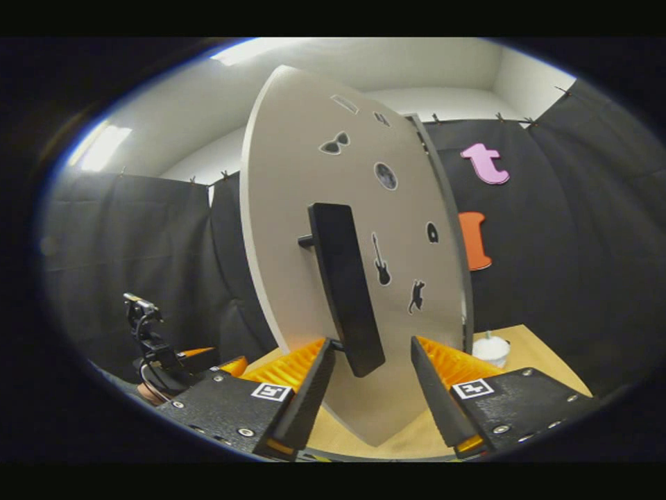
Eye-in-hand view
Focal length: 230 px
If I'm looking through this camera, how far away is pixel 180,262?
about 1069mm
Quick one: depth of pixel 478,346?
about 440mm
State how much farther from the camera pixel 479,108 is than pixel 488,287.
about 422mm
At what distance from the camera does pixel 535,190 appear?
about 553mm
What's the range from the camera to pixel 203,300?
about 1040mm
